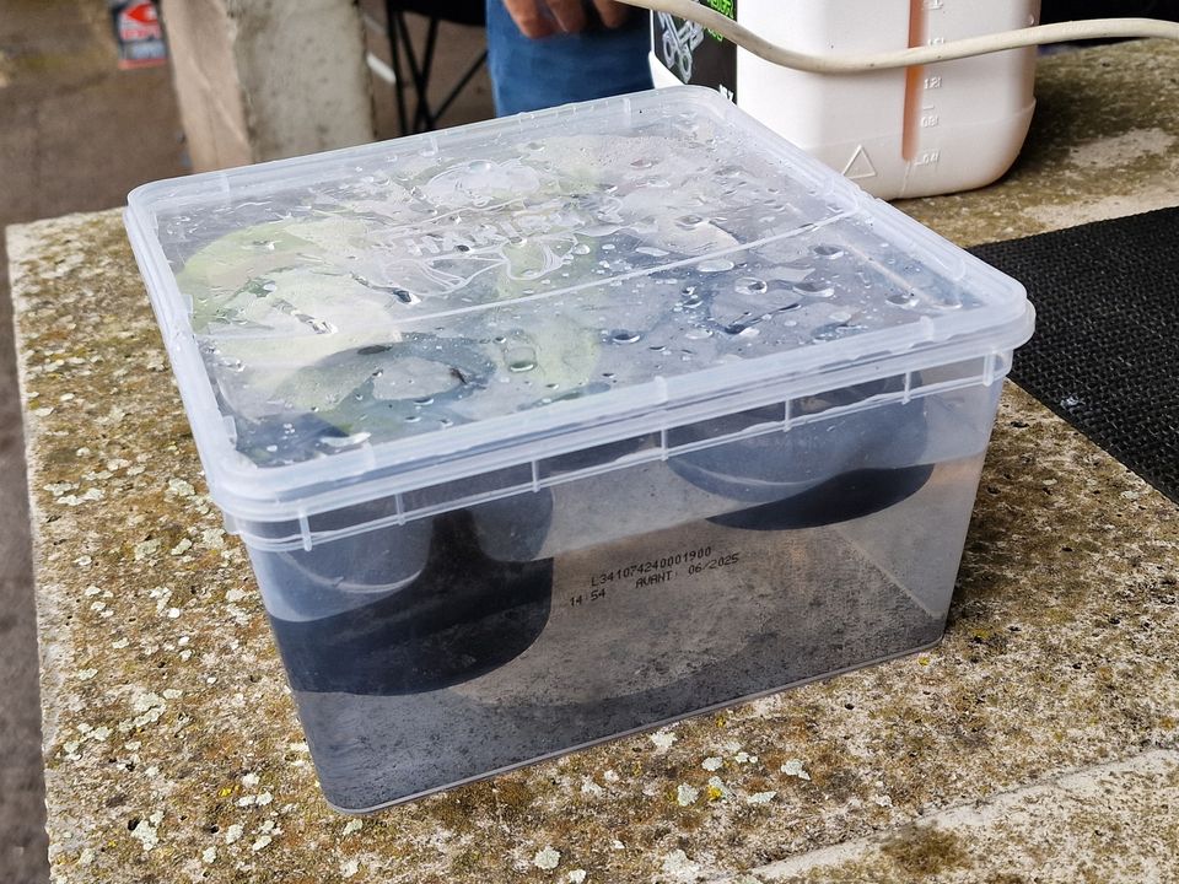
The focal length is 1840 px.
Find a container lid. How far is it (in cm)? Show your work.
Position in the image: (532, 296)
Opposite edges: (163, 333), (1017, 284)
Size in the image = sqrt((1017 - 163)^2 + (333 - 284)^2) = 855 px
Real size ≈ 21.6 cm
Distance from the camera = focal length * real size / size in the image = 1840 * 21.6 / 855 = 46.5 cm
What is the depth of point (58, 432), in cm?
61.2
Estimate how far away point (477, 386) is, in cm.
42.8
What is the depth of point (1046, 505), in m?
0.542
